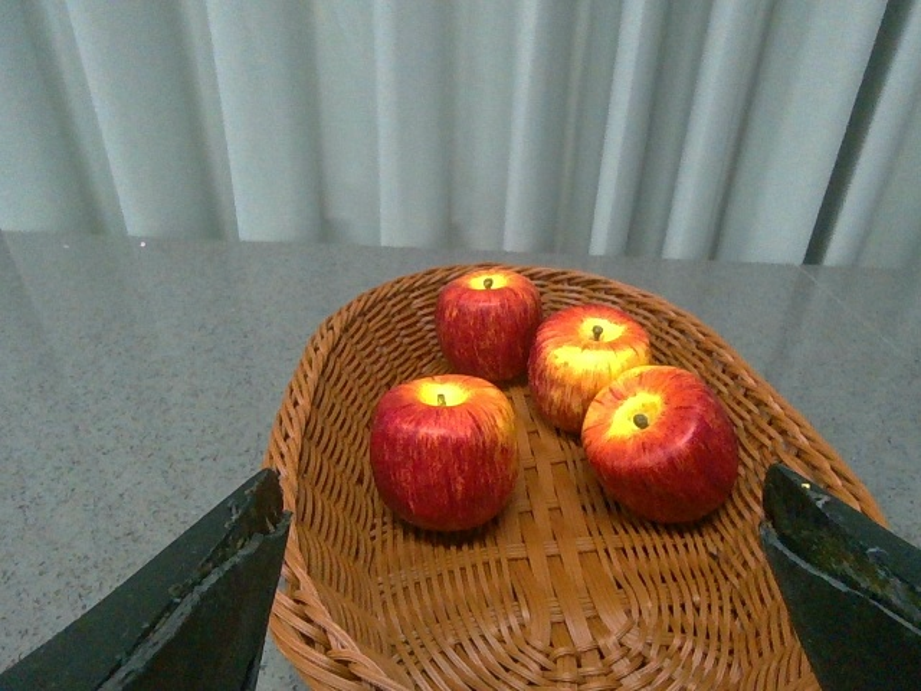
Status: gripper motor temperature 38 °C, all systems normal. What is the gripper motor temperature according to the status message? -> The gripper motor temperature is 38 °C.
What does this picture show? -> A round woven basket with four red and yellow apples in it sits on a speckled grey surface in front of a pale curtain, with dark gripper fingers at the lower edges.
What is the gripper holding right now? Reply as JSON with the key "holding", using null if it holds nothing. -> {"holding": null}
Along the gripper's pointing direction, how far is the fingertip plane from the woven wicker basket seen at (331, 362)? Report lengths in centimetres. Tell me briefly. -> Roughly 19.8 cm ahead of the tips.
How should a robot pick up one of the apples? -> Gently, around its sides.
